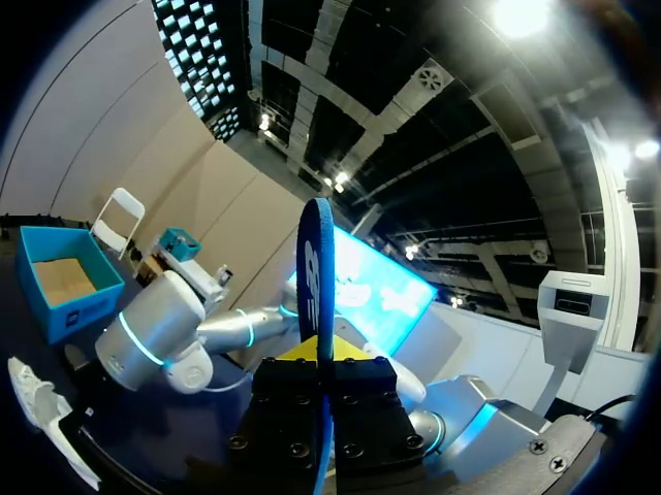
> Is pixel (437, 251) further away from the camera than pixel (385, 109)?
yes
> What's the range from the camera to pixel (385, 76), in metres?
3.59 meters
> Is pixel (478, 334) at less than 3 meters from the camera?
yes
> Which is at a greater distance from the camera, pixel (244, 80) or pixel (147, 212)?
pixel (244, 80)
